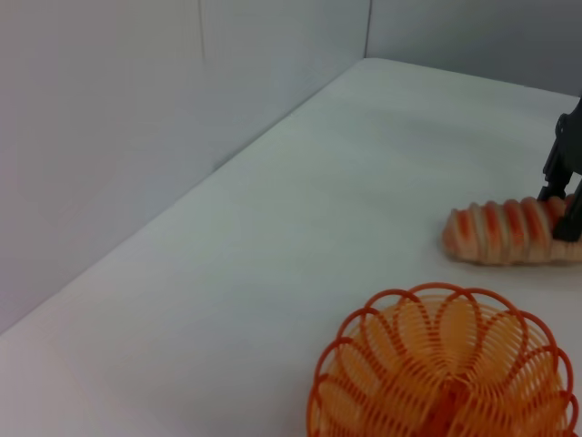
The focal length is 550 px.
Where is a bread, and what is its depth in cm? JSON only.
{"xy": [505, 235], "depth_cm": 45.6}
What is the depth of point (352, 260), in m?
0.49
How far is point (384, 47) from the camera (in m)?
0.89
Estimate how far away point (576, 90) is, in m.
0.82
